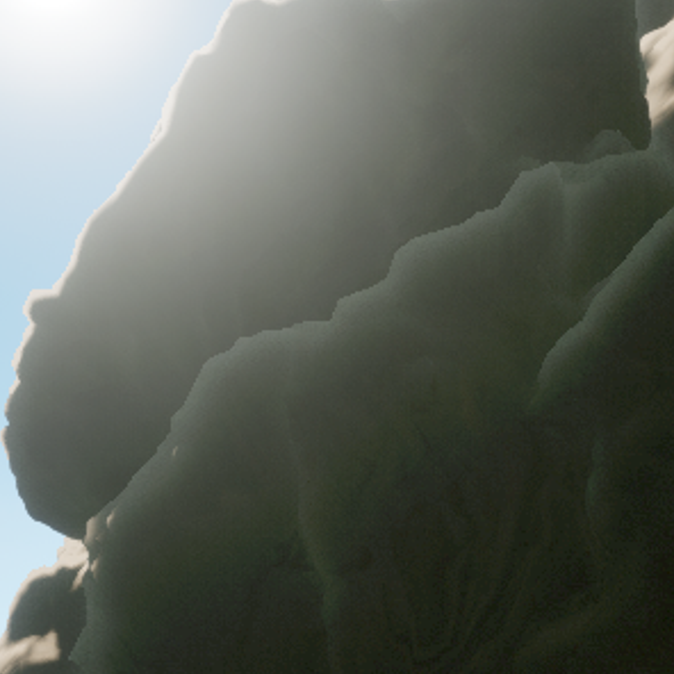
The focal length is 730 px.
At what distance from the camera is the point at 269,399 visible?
20.5m

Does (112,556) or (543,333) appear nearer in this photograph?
(112,556)

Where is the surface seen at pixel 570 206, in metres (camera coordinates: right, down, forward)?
(7.77, -4.31, 28.20)

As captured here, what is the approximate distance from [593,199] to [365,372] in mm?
13354

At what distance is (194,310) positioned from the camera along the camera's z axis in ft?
125

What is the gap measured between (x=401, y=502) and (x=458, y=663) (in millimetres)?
4159

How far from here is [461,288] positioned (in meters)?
23.0

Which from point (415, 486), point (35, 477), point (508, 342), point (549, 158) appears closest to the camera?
point (415, 486)

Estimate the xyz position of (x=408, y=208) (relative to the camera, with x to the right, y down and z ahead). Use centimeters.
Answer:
(333, -644, 4058)

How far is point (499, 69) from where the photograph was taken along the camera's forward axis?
45.8 m

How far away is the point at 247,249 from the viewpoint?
37.1m

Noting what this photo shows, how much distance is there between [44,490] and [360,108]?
30.7m

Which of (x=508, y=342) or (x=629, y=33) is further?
(x=629, y=33)

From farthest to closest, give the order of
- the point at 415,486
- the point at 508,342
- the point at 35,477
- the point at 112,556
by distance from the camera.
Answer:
the point at 35,477
the point at 508,342
the point at 112,556
the point at 415,486

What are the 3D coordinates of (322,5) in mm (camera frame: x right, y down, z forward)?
(-1336, -18263, 44434)

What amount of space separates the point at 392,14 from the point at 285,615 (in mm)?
35271

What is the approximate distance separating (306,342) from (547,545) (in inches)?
322

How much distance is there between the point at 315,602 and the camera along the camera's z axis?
19885mm

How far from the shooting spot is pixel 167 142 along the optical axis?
41.3 meters

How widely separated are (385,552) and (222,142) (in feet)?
86.7

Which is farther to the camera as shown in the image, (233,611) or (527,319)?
(527,319)

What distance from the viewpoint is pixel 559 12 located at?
154ft

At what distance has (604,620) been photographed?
55.8 ft
